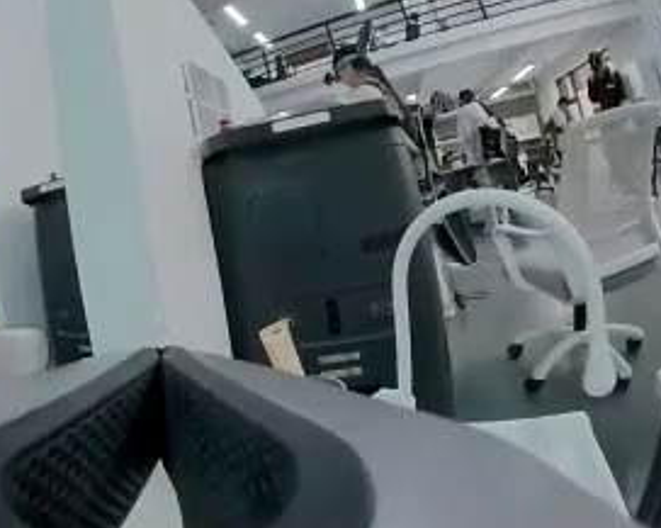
Operator: Let me know the depth of the spot at pixel (273, 246). Measure in cm. Tell me briefly.
Robot: The camera is 86 cm from the spot at pixel (273, 246).
Operator: Distance between the spot at pixel (100, 351) and the spot at pixel (273, 246) please
Measure in cm. Tell me briefly.
Robot: About 44 cm.
Operator: Tell me if the spot at pixel (436, 293) is nearer to the camera than 200 cm. True or false?
Robot: true
Operator: The spot at pixel (61, 35) and the spot at pixel (270, 32): how much farther off is the second one? Measure in cm. Tell me briefly.
Robot: It's 544 cm deeper.
